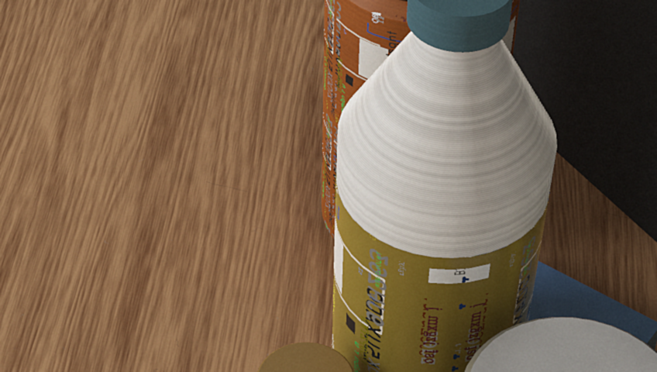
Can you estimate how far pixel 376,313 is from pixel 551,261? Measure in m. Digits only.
0.15

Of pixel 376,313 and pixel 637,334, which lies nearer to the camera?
pixel 376,313

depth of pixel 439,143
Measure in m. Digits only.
0.44

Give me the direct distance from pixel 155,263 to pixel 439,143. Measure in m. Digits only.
0.21

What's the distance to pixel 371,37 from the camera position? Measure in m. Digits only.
0.53

